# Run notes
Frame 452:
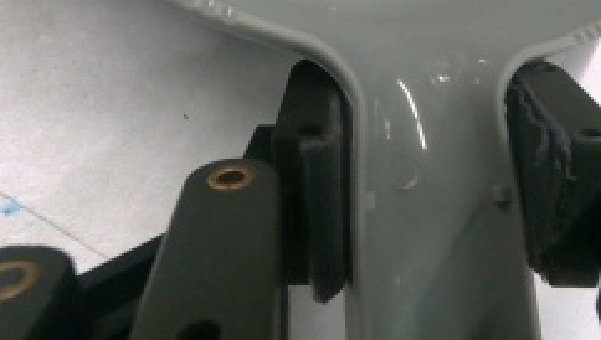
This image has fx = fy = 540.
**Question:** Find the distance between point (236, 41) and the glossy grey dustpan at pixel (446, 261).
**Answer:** 62 millimetres

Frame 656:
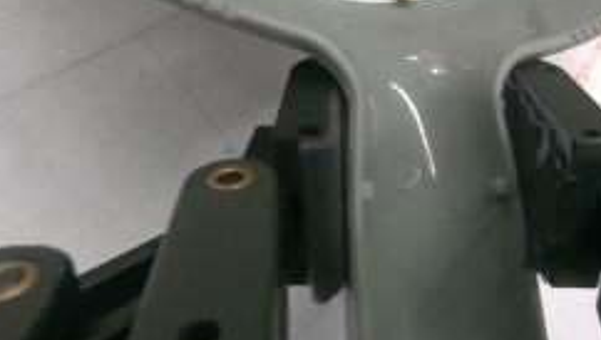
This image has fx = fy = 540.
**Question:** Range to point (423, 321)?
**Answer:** 79 millimetres

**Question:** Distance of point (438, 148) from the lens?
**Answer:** 89 millimetres

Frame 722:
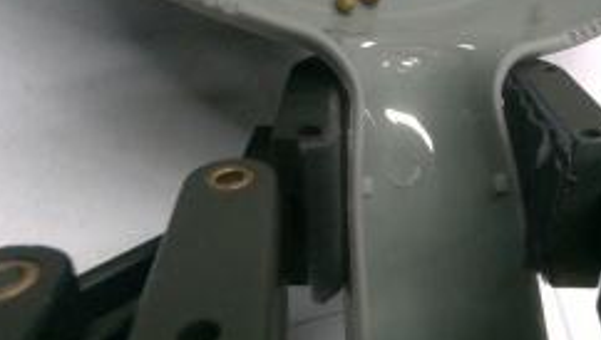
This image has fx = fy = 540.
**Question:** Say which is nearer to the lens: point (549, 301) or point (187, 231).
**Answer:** point (187, 231)

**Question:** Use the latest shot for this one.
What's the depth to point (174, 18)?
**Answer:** 124 millimetres

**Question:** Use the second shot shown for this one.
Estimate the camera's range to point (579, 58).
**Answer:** 188 millimetres

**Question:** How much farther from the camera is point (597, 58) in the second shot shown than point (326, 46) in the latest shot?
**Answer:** 103 millimetres

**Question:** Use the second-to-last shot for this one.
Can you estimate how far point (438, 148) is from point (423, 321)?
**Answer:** 29 millimetres

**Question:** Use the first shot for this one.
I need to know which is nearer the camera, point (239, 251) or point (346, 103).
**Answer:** point (239, 251)

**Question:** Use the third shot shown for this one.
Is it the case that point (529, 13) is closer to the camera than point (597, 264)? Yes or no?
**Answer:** no

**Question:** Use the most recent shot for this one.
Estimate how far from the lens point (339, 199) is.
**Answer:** 77 millimetres

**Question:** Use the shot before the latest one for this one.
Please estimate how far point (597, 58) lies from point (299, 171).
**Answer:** 165 millimetres

